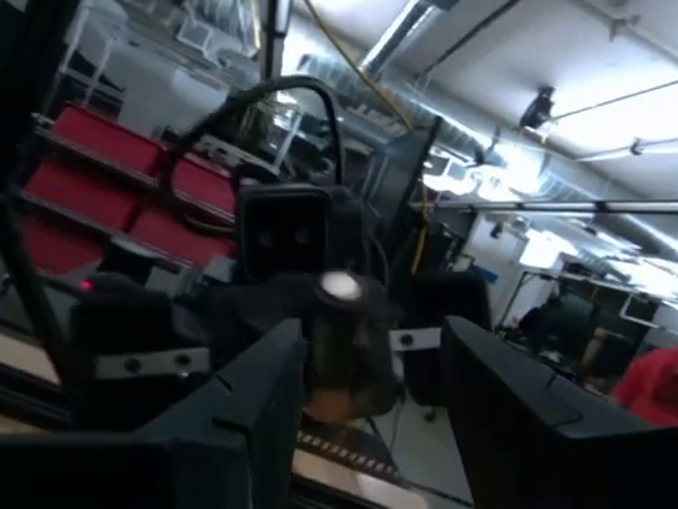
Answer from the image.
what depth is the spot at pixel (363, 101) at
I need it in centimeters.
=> Approx. 457.3 cm.
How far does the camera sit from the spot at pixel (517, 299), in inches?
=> Approx. 197.9 in.
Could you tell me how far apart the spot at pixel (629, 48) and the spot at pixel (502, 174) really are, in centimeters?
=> Approx. 177.4 cm.
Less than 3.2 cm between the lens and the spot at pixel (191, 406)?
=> No.
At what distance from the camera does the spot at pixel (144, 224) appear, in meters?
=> Approx. 2.346 m.
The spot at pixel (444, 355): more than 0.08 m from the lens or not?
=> Yes.
